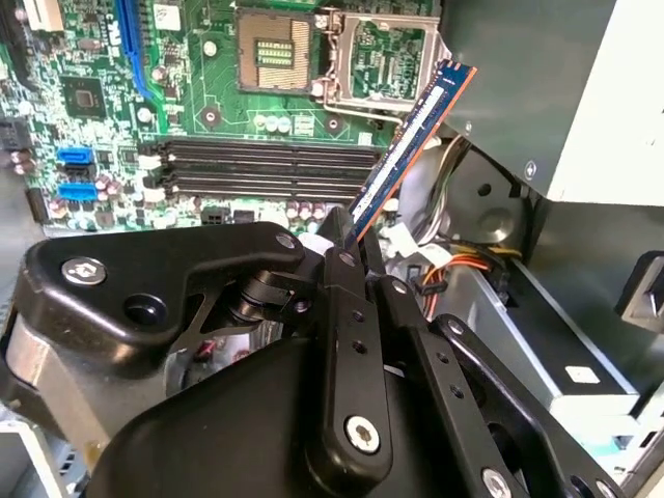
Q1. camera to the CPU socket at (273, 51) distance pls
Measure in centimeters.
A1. 23.2

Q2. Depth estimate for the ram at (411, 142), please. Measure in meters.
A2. 0.138

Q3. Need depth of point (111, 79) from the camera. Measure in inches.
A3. 9.2

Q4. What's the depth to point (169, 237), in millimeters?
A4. 87

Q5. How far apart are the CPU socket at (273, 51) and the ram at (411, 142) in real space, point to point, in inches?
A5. 5.3

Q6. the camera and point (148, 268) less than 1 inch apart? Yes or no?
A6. No

